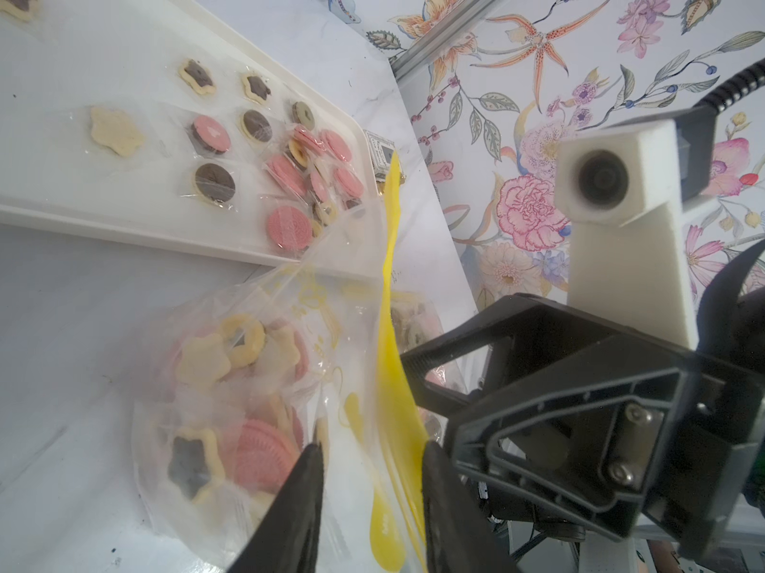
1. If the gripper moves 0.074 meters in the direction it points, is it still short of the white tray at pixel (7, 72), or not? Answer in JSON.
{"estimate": true}
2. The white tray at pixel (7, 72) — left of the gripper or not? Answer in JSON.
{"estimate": true}
